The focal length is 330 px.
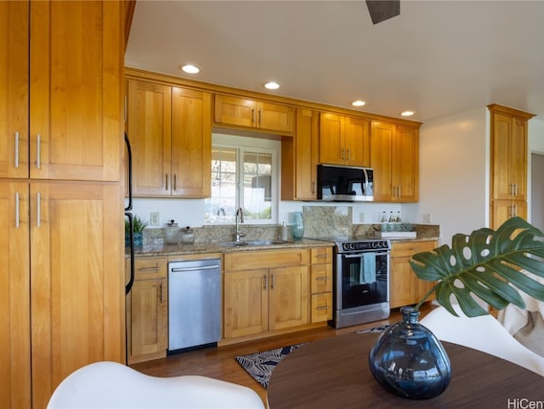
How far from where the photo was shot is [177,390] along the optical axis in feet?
3.22

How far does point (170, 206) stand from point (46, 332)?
1801 mm

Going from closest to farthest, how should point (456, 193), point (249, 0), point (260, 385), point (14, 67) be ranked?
point (14, 67)
point (249, 0)
point (260, 385)
point (456, 193)

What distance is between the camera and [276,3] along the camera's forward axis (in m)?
1.90

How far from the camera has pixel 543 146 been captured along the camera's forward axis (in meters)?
4.39

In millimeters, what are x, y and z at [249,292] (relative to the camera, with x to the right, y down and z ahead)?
(-211, 817, 3059)

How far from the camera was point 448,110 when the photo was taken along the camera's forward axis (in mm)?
3924

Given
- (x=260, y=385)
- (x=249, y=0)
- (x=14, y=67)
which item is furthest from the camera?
(x=260, y=385)

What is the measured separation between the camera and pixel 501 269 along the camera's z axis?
2.72 ft

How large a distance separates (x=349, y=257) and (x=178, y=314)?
71.5 inches

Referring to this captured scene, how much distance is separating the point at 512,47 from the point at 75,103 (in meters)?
2.90

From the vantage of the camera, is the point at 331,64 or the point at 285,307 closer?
the point at 331,64

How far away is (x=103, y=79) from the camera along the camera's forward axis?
1.71 metres

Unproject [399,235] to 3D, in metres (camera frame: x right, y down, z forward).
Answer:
(1.62, 0.39, 4.15)

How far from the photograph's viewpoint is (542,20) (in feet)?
6.66

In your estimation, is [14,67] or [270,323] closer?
[14,67]

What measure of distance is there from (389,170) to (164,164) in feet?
9.30

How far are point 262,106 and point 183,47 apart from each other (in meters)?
1.15

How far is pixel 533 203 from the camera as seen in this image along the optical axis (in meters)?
5.07

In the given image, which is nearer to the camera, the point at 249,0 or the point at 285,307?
the point at 249,0

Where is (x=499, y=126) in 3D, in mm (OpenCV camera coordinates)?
(2664, -905, 3780)

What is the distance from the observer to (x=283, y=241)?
358cm

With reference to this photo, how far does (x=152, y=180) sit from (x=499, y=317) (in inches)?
116
